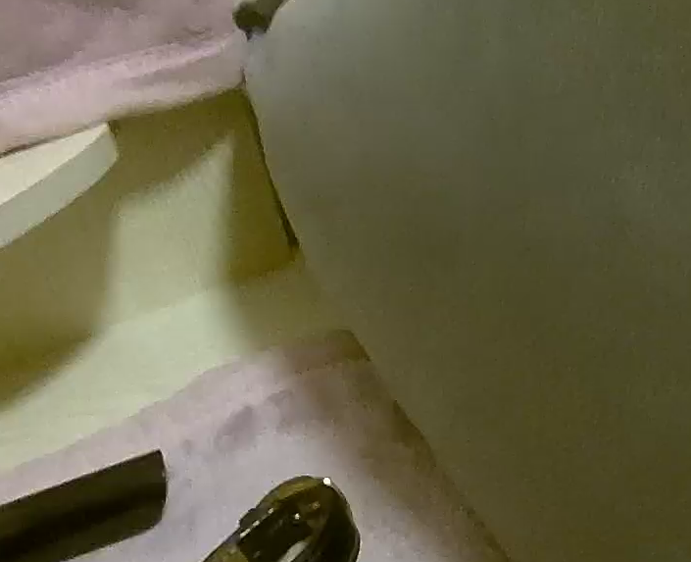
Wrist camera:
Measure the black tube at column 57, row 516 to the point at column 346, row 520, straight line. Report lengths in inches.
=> 4 inches
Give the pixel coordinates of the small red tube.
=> I can't answer that: there isn't a small red tube in the photo.
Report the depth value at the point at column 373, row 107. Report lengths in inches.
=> 7 inches
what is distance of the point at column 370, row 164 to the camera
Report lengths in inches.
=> 8 inches
